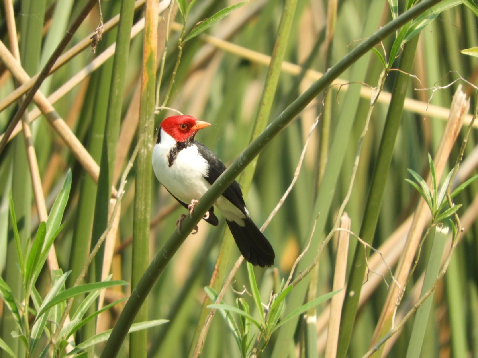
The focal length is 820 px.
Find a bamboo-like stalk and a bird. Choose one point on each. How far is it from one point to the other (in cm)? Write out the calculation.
Bamboo-like stalk: at (317, 75), depth ≈ 88.8 cm
Bird: at (198, 178), depth ≈ 71.1 cm
Offset in the image plane ≈ 16.4 cm
Depth offset = 88.8 − 71.1 = 17.7 cm
Distance = √(offset in the image plane² + depth offset²) = √(16.4² + 17.7²) = 24.1 cm
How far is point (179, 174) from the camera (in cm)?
70.4
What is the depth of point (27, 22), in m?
0.639
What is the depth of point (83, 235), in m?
0.604
